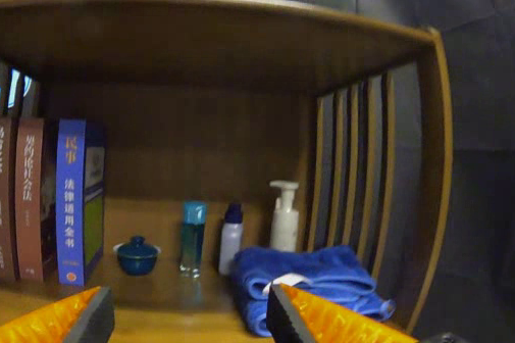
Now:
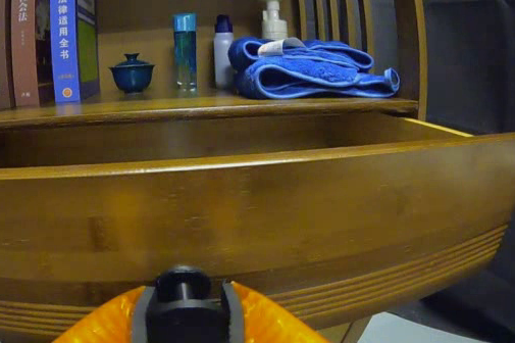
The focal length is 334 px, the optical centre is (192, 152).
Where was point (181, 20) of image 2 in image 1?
[190, 211]
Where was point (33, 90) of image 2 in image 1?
[37, 267]
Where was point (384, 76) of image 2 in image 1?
[381, 307]
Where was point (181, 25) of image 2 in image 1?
[190, 216]
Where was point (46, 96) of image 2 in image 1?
[50, 273]
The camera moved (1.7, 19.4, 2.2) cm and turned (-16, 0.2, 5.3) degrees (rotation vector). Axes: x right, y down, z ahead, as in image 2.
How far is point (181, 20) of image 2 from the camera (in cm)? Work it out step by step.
Match in image 1: (190, 211)
Lens distortion: too large to triangulate
Depth by eye ≈ 49.0 cm
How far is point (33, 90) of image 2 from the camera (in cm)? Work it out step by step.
Match in image 1: (37, 267)
Lens distortion: too large to triangulate
Depth by eye ≈ 43.8 cm
